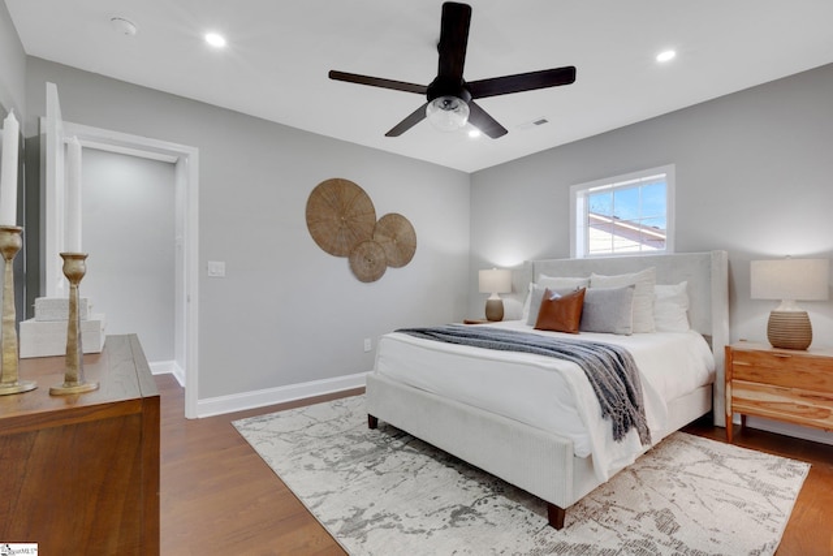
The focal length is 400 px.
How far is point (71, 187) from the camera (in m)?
0.994
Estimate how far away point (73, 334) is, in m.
0.833
